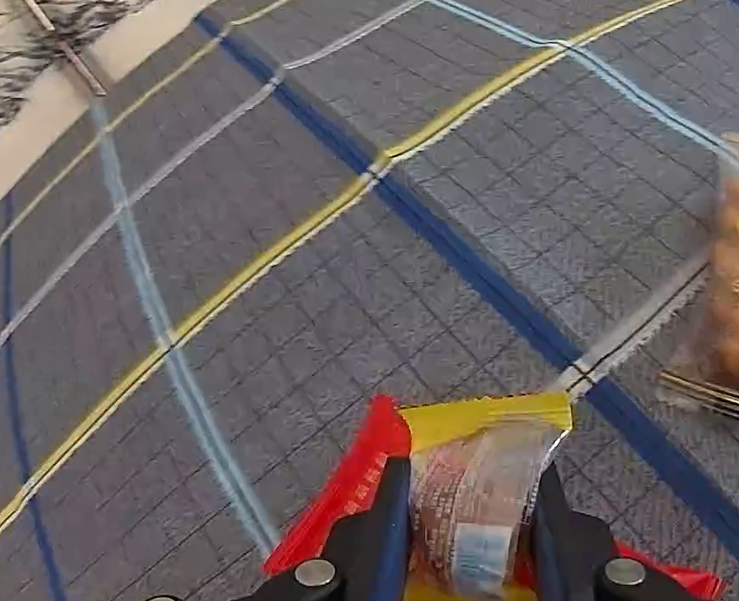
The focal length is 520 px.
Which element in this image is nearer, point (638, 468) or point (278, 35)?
point (638, 468)

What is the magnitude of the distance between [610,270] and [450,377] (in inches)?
2.35

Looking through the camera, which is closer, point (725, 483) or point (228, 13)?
point (725, 483)

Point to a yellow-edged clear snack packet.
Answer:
(476,512)

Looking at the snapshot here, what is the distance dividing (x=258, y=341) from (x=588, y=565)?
0.14m

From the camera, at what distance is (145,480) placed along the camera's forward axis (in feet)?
0.57

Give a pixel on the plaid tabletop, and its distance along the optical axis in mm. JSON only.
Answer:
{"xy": [306, 275], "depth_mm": 189}

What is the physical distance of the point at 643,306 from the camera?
0.14 m

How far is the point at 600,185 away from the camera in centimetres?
16.5

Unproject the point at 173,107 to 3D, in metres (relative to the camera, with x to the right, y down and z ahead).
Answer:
(-0.128, -0.122, 0.299)

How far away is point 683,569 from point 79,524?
214mm

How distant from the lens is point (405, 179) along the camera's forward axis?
0.638ft

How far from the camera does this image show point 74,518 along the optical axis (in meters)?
0.18

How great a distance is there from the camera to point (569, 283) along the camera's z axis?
0.15 metres

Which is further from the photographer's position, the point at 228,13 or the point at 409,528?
the point at 228,13

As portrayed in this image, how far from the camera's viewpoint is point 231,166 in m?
0.24

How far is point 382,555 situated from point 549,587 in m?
0.03

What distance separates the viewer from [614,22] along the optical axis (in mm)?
207

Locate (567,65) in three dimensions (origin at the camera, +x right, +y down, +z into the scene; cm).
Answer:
(8.2, -10.5, 20.0)
